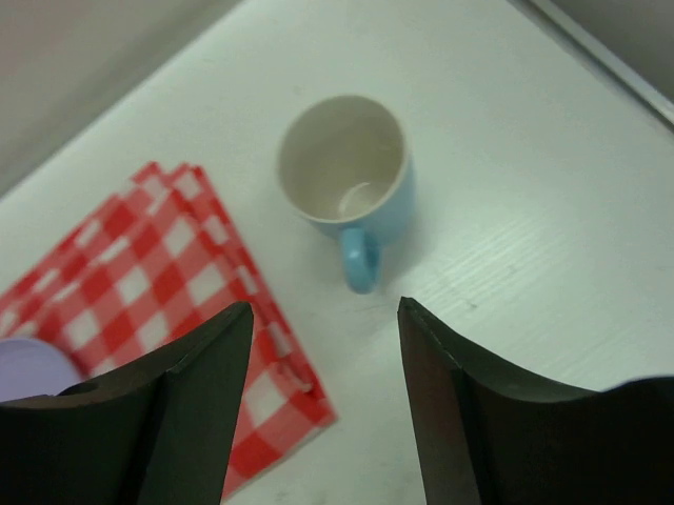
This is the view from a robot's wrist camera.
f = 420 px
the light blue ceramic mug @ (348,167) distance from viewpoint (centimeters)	31.4
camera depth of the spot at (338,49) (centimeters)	38.9
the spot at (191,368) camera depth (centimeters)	9.1
